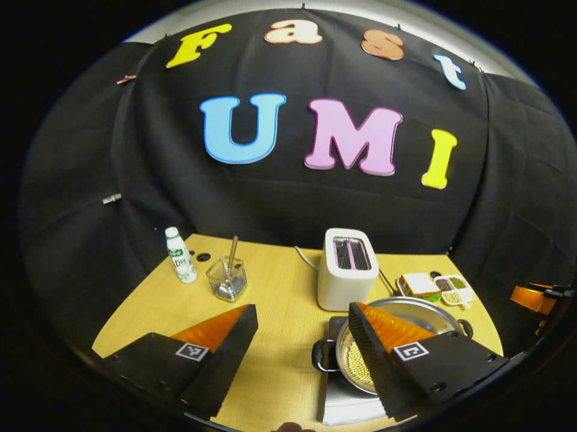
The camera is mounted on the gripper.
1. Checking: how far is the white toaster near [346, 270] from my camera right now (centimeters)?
Estimated at 38 cm.
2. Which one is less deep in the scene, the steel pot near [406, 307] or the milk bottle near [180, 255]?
The steel pot is closest.
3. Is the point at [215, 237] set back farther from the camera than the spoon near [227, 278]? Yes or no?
yes
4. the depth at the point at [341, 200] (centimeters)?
73 cm from the camera.
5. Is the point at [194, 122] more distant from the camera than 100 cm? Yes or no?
no
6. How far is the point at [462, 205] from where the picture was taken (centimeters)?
67 cm or so.
